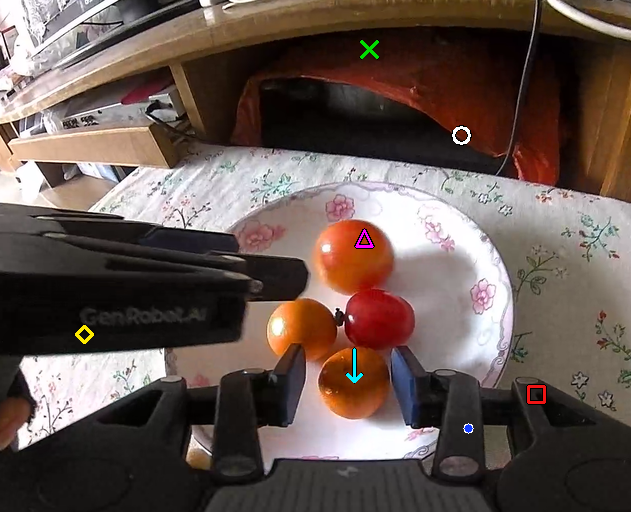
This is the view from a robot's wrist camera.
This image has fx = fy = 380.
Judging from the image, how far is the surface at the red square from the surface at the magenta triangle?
Roughly 12.6 cm in a straight line.
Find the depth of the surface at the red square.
It's 7.4 cm away.
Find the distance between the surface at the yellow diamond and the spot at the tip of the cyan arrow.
I get 11.1 cm.
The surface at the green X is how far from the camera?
34.8 cm, roughly.
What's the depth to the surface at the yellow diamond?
Roughly 7.2 cm from the viewpoint.
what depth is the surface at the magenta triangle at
I'd estimate 18.9 cm.
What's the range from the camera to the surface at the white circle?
Maybe 30.5 cm.
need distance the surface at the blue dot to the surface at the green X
37.7 cm
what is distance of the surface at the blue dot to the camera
About 6.6 cm.
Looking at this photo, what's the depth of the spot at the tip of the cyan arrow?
Roughly 15.2 cm from the viewpoint.
